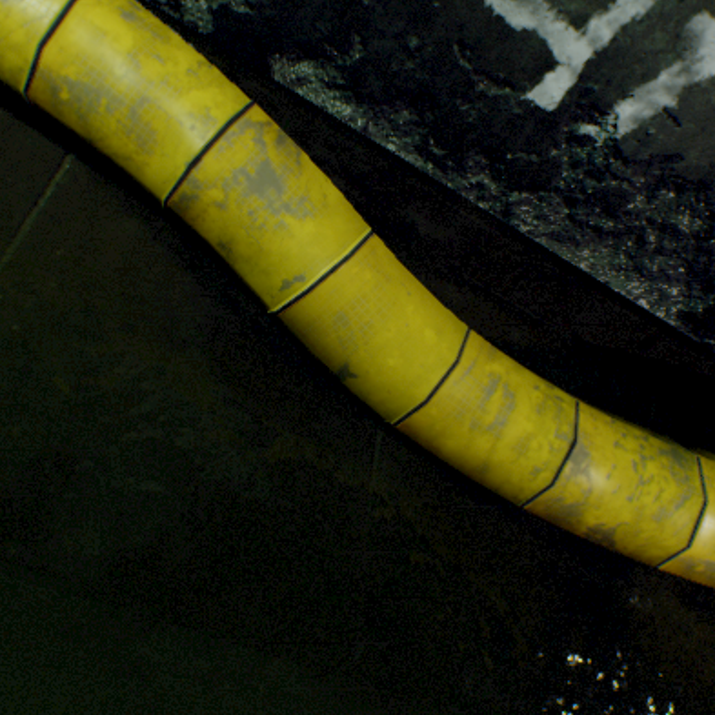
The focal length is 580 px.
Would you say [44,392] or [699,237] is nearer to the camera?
[44,392]

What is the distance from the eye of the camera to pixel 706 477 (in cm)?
192

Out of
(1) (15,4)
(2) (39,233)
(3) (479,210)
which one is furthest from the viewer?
(3) (479,210)

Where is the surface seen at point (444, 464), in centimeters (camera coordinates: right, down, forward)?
(28, 34, 196)

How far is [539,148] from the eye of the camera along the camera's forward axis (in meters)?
2.05

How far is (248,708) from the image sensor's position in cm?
149

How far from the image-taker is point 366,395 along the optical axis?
1772 mm

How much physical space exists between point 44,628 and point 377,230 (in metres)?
1.59

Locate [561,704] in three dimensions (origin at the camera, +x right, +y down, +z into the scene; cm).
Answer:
(60, 103, 189)

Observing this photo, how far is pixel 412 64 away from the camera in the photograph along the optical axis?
6.05 ft

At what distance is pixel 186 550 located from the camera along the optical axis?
4.82ft

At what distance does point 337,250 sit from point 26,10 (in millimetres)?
981

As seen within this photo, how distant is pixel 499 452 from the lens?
1.77 m

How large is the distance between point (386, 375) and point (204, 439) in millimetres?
547

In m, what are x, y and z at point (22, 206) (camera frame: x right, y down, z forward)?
(-0.97, -0.44, 1.59)

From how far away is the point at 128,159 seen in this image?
4.96ft

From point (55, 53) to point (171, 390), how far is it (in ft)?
3.04

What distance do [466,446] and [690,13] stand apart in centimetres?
145

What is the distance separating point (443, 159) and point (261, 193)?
2.77 ft

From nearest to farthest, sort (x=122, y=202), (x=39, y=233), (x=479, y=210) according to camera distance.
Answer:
1. (x=39, y=233)
2. (x=122, y=202)
3. (x=479, y=210)

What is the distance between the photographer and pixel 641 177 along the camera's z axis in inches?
83.2

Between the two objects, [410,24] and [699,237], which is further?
[699,237]
